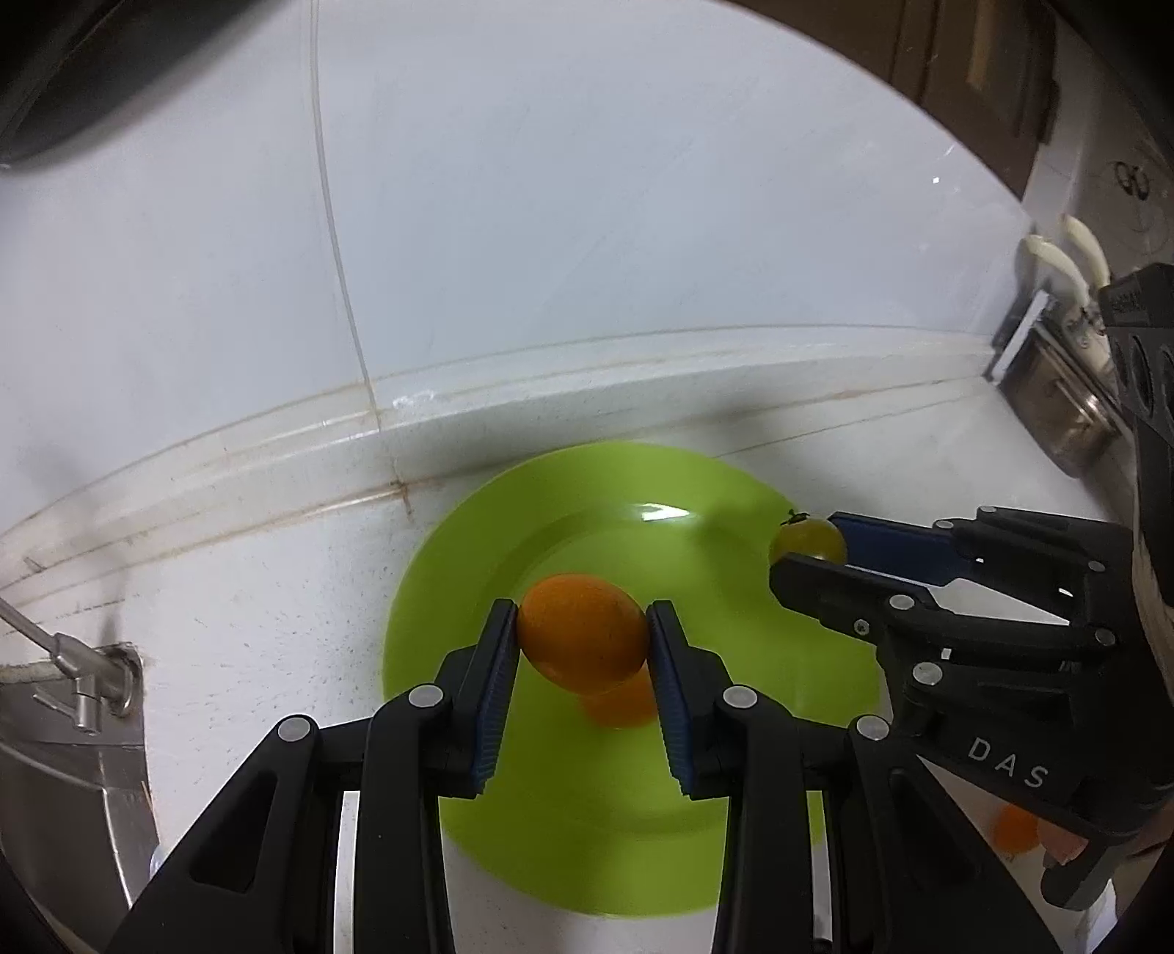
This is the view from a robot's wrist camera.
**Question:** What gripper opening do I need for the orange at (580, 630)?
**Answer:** 3.3 centimeters

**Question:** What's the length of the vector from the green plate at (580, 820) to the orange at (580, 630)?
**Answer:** 9.5 centimeters

